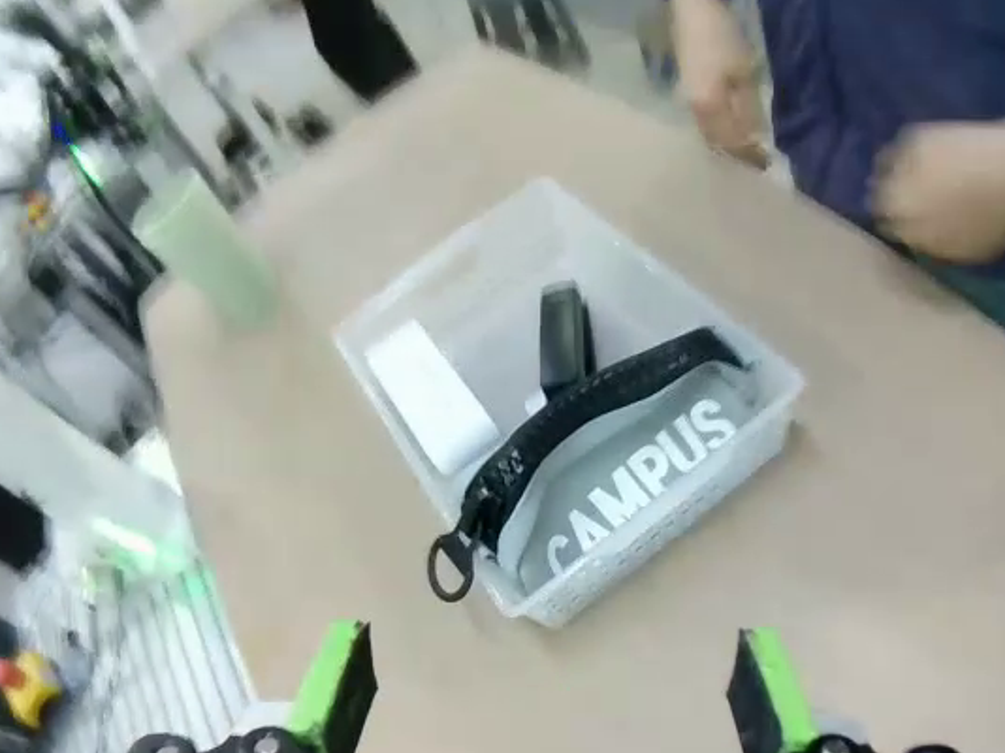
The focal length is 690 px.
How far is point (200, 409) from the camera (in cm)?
74.0
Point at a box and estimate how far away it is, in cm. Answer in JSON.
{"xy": [433, 392], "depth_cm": 46.5}
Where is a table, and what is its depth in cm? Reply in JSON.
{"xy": [962, 588], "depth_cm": 31.4}
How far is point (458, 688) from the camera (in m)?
0.444
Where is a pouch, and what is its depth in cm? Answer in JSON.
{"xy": [652, 475], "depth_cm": 40.5}
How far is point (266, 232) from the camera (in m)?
0.897
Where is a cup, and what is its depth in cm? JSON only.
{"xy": [215, 251], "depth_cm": 65.4}
